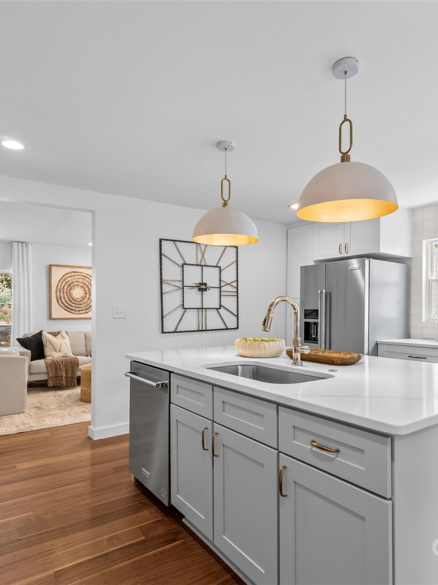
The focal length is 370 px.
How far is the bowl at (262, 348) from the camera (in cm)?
259.1
